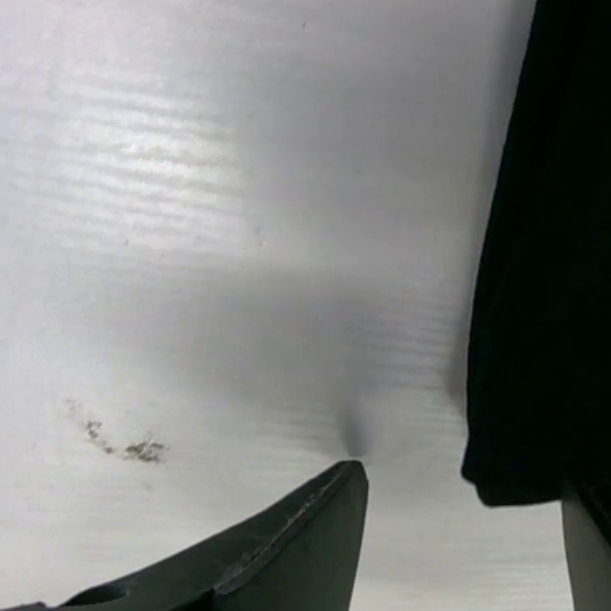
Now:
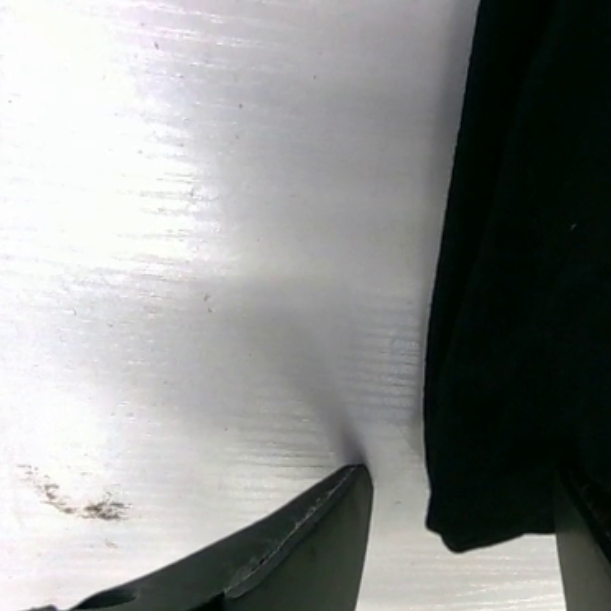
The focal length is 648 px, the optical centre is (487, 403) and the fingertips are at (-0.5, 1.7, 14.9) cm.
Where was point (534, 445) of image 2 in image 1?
[575, 401]
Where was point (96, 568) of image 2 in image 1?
[132, 512]
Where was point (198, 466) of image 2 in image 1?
[237, 410]
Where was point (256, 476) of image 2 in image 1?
[293, 424]
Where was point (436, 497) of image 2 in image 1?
[474, 444]
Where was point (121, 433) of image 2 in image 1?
[165, 374]
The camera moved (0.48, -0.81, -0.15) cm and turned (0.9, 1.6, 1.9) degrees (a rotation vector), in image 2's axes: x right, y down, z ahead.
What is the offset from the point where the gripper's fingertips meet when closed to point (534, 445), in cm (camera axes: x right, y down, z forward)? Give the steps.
Same point in image 1: (575, 401)
Lens distortion: small
Without the rotation = (575, 401) rotated by (-0.9, -1.6, -1.9) degrees = (557, 409)
Parallax in y = 409 − 445 = -36 px
Pixels from centre = 409 − 403 = 6 px
Depth = (focal length × move down − pixels from centre × move ahead) / parallax = (648 × (-0.81) − 6 × (-0.15)) / (-36) = (-524.88 − (-0.9)) / (-36) = -523.98 / (-36) = 14.6 cm
Right of the camera = (x − centre x) × depth / focal length = (534 − 487) × 14.6 / 648 = 1.1 cm
Down from the camera = (y − centre y) × depth / focal length = (445 − 403) × 14.6 / 648 = 0.9 cm
Offset = (right, down, depth) − fingertips = (1.1, 0.9, 14.6) − (-0.5, 1.7, 14.9) = (1.6, -0.8, -0.3) cm
Between the fingers? yes
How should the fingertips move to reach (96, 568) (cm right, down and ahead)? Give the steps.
Same point in image 1: (132, 512)
Lens distortion: small
Without the rotation = (132, 512) rotated by (-0.9, -1.6, -1.9) degrees = (111, 537)
Parallax in y = 537 − 568 = -31 px
Pixels from centre = 537 − 403 = 134 px
Depth = (focal length × move down − pixels from centre × move ahead) / parallax = (648 × (-0.81) − 134 × (-0.15)) / (-31) = (-524.88 − (-20.1)) / (-31) = -504.78 / (-31) = 16.3 cm
Right of the camera ≈ -10.0 cm
Down from the camera ≈ 4.2 cm
Offset = (right, down, depth) − fingertips = (-10.0, 4.2, 16.3) − (-0.5, 1.7, 14.9) = (-9.5, 2.5, 1.4) cm
Between the fingers? no
